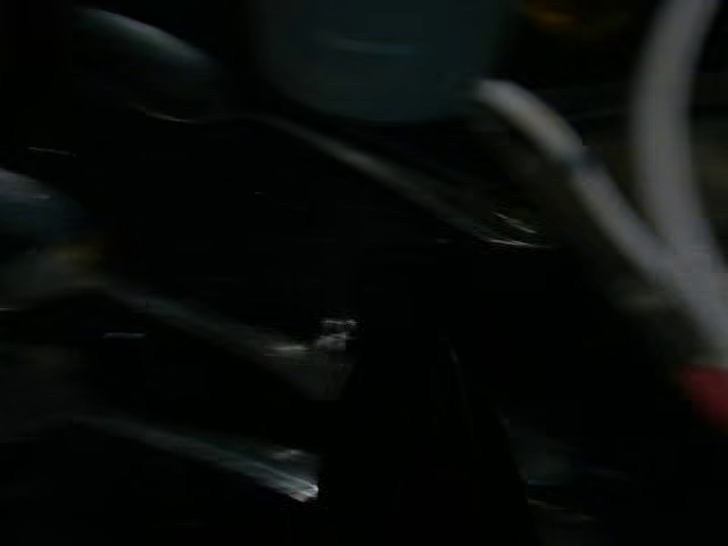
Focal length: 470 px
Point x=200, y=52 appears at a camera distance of 16.1cm.
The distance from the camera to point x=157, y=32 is 16.0cm.
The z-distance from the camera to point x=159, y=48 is 16.0cm.
